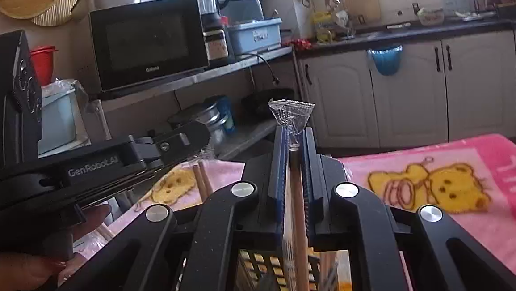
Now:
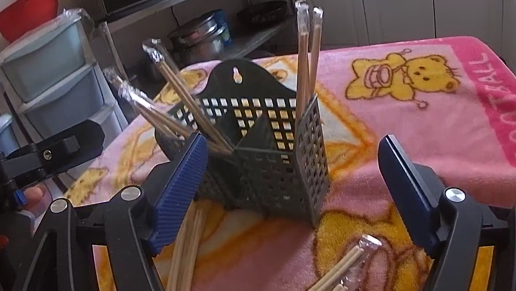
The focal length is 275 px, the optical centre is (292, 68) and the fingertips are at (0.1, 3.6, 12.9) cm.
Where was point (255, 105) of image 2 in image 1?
[257, 260]
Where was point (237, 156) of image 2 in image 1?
out of view
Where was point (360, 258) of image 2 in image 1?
out of view
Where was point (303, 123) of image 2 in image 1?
out of view
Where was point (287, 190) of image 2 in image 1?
out of view
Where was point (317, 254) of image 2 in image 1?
out of view
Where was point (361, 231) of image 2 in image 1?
out of view
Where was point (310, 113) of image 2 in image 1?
[327, 289]
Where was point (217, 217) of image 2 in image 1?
out of view
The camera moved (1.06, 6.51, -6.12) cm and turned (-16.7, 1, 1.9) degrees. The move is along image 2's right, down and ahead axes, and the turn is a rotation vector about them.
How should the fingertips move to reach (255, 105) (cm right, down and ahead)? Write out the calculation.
Same point in image 1: (257, 260)
Lens distortion: too large to triangulate
Depth by eye: about 29.9 cm
Right of the camera = (x - centre x) * depth / focal length = (255 - 292) * 29.9 / 275 = -4.0 cm
Down from the camera = (y - centre y) * depth / focal length = (105 - 68) * 29.9 / 275 = 4.0 cm
Offset = (right, down, depth) - fingertips = (-4.0, 4.0, 29.9) - (0.1, 3.6, 12.9) = (-4.1, 0.4, 17.0) cm
Would closing now pinch that exact spot? no
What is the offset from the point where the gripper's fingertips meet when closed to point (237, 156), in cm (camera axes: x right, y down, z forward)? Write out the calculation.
Same point in image 1: out of view, so can't triangulate
Depth by eye: about 23.8 cm
Right of the camera: about -5.1 cm
Down from the camera: about 8.0 cm
Offset = (right, down, depth) - fingertips = (-5.1, 8.0, 23.8) - (0.1, 3.6, 12.9) = (-5.2, 4.4, 10.9) cm
Would closing now pinch that exact spot? no
